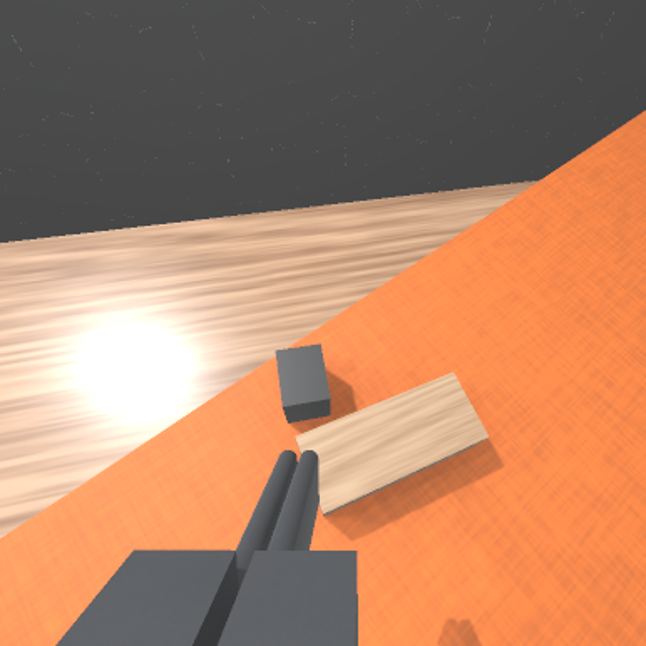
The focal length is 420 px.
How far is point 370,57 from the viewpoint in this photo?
1.632 feet

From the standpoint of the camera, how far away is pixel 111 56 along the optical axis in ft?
1.52

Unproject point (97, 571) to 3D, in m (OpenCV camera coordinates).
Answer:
(-0.096, 0.108, 0.191)

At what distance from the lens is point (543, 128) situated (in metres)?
0.63

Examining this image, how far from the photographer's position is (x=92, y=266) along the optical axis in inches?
10.56

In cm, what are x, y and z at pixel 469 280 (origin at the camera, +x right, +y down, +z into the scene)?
(9.6, -2.8, 25.9)

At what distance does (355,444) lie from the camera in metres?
0.19

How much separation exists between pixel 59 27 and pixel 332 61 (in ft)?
0.89

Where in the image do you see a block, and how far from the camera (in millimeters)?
(303, 384), 197 millimeters

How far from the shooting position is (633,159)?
311mm

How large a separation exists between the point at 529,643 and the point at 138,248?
296 mm

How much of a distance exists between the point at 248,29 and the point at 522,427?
1.565 feet

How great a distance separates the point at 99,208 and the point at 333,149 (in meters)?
0.35

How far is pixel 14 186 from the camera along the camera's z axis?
0.59m

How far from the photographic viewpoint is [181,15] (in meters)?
0.44
